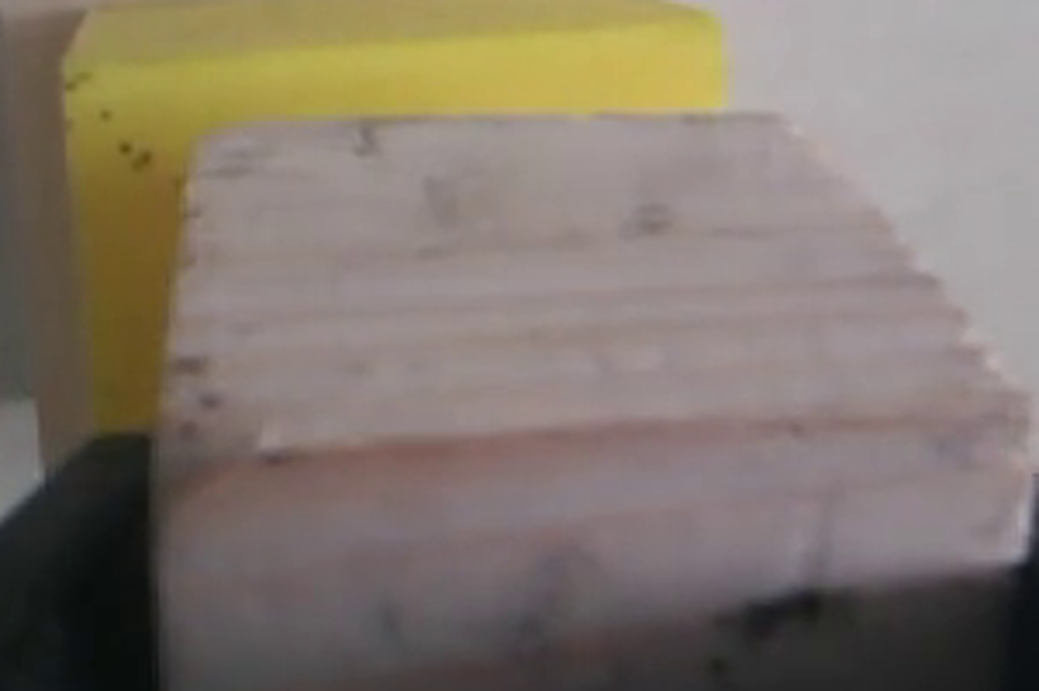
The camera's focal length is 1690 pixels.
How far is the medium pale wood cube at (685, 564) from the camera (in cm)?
9.4
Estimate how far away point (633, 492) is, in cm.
9.2
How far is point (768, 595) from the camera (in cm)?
9.5
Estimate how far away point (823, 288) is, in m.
0.107
